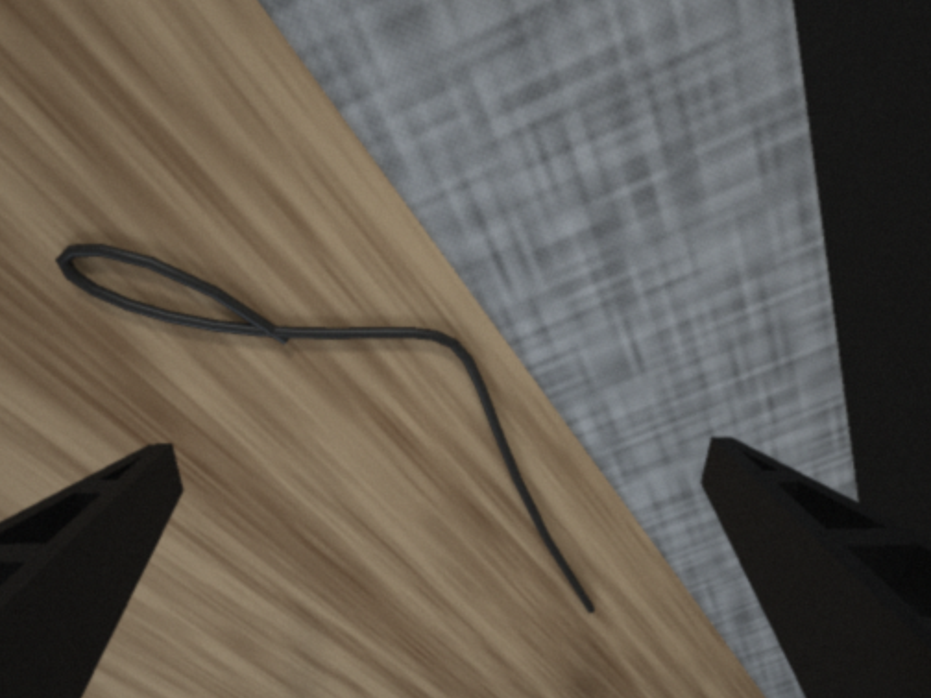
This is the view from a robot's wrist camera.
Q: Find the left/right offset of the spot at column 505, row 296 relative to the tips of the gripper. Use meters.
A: right by 0.019 meters
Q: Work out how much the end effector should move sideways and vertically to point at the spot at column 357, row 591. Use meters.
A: left by 0.039 meters and down by 0.128 meters
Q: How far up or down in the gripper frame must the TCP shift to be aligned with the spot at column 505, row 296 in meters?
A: up by 0.004 meters
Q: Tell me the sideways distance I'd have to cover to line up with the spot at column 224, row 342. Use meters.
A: left by 0.071 meters
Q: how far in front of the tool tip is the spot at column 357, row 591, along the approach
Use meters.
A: 0.075 meters
